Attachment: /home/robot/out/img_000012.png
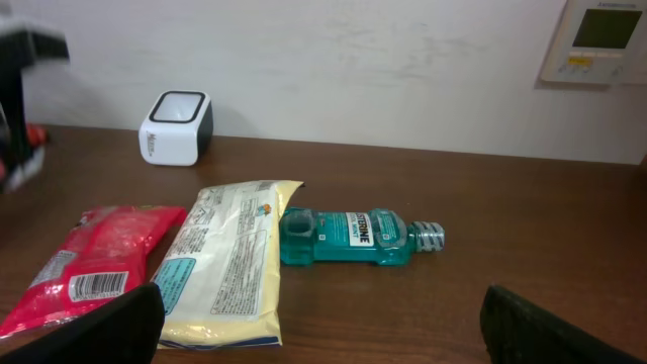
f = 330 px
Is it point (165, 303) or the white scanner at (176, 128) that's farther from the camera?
white scanner at (176, 128)
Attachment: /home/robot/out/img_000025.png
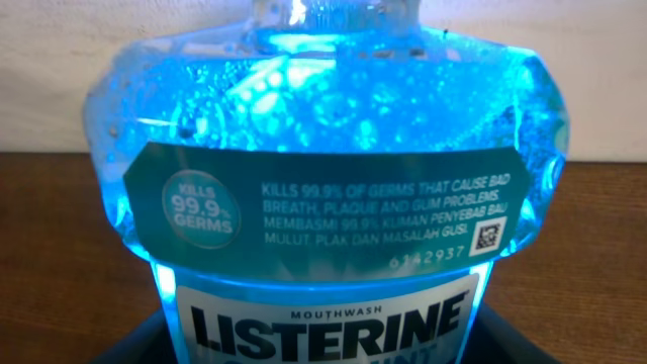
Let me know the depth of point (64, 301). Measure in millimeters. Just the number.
247
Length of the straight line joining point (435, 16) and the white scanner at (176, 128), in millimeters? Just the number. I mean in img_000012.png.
439
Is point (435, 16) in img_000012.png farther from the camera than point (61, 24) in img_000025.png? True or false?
true
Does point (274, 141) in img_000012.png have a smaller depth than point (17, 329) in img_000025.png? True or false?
false
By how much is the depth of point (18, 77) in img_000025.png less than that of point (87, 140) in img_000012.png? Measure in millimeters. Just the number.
352
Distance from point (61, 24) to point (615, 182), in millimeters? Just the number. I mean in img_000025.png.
363
